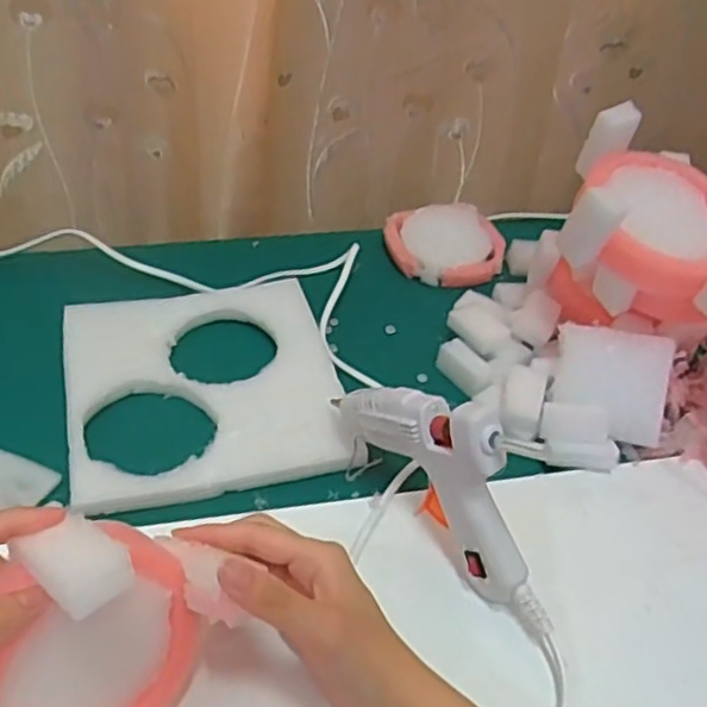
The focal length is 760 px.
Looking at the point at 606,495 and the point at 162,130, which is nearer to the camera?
the point at 606,495

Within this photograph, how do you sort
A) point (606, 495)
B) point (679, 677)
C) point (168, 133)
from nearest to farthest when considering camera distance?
point (679, 677) < point (606, 495) < point (168, 133)

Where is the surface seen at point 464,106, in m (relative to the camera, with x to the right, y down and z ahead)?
(0.113, -0.252, 0.772)

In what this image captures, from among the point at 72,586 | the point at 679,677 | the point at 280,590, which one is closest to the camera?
the point at 72,586

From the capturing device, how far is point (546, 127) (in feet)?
2.629

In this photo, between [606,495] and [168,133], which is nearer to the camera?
[606,495]

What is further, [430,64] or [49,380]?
[430,64]

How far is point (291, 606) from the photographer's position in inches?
12.42

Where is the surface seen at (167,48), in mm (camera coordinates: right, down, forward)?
(-157, -258, 640)

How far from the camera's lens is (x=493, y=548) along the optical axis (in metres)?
0.396

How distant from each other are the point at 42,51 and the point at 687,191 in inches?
20.74

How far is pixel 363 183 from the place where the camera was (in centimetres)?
80.8

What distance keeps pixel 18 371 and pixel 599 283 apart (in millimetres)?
396

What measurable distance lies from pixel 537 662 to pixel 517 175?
1.880ft

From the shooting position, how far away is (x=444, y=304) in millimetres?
611

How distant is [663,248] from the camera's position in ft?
1.518

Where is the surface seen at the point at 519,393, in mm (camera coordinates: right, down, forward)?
(113, 27, 515)

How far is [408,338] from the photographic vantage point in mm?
582

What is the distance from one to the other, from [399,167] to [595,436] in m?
0.416

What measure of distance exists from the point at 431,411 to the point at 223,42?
386 mm

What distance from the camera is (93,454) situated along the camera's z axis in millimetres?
457

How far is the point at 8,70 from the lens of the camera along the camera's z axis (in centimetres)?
64.5

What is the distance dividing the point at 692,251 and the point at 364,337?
23.5 cm
